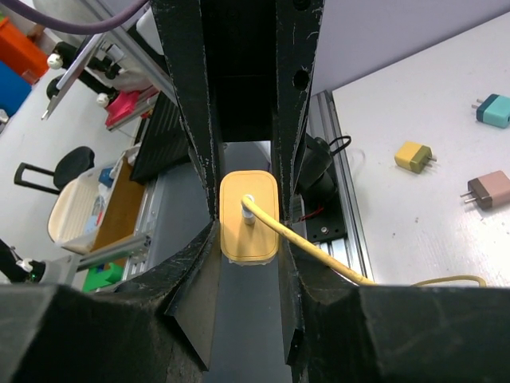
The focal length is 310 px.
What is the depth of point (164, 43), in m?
0.139
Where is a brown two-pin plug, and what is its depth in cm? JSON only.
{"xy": [489, 189], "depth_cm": 42.9}
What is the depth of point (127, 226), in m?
1.171
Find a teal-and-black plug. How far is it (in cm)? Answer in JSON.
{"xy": [492, 111], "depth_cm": 48.8}
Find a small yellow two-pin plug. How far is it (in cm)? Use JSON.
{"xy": [413, 155], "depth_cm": 51.8}
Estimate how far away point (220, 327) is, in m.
0.064
